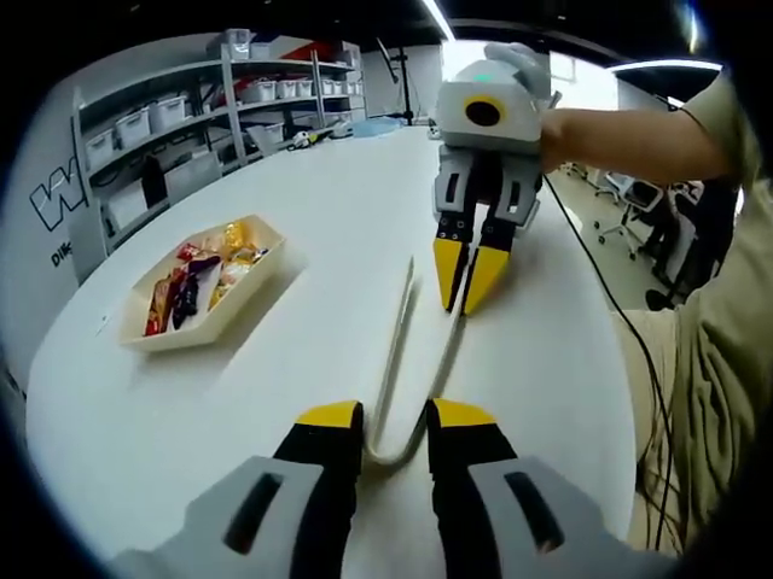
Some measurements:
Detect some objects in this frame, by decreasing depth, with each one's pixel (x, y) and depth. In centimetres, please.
1. white plastic bin: [304, 87], 234.3 cm
2. white plastic bin: [274, 133], 234.0 cm
3. white plastic bin: [285, 89], 207.6 cm
4. white plastic bin: [259, 91], 179.1 cm

